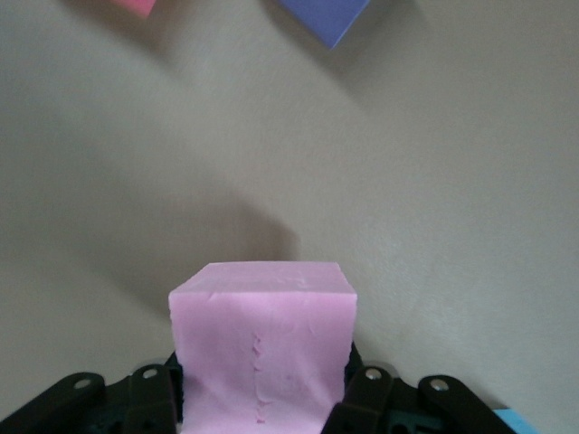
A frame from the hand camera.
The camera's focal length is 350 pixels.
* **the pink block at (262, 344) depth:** 12.2 cm
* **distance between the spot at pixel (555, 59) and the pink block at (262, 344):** 23.9 cm
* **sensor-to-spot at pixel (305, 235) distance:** 20.6 cm
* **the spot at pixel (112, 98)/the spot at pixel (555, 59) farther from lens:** the spot at pixel (555, 59)
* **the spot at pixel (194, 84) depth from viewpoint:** 18.5 cm
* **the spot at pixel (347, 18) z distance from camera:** 17.2 cm
